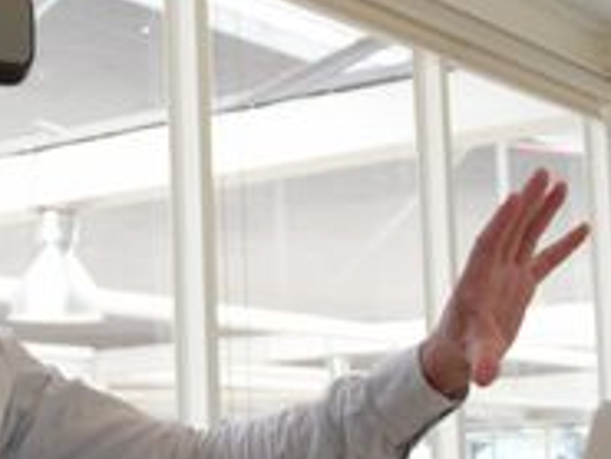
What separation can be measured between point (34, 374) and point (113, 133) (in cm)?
220

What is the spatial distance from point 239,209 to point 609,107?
2259 mm

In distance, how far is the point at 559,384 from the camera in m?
5.71

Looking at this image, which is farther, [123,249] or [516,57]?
[516,57]

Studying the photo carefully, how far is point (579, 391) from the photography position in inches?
229

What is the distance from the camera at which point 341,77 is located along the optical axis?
478 centimetres

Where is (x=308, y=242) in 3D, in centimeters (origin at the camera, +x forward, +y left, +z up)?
(457, -1, -4)

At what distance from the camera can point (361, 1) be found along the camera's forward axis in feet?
15.3

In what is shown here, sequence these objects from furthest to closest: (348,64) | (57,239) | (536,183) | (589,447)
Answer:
(348,64)
(57,239)
(536,183)
(589,447)

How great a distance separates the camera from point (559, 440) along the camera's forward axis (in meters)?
5.55

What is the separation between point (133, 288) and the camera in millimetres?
3941

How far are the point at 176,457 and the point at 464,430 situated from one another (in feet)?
11.4

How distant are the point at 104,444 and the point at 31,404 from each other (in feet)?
0.30

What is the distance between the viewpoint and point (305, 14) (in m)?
4.60

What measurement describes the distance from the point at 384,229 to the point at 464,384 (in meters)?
3.32

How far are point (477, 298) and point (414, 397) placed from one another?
4.5 inches

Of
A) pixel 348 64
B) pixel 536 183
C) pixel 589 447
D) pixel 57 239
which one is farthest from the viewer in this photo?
pixel 348 64

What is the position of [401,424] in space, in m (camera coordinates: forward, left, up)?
(1.64, -0.09, -0.19)

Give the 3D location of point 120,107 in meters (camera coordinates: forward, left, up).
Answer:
(3.96, 0.44, 0.29)

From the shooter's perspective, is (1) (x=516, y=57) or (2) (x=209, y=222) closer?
(2) (x=209, y=222)

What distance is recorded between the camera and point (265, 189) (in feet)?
14.3

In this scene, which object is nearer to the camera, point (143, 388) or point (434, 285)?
point (143, 388)

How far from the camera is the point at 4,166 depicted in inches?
141
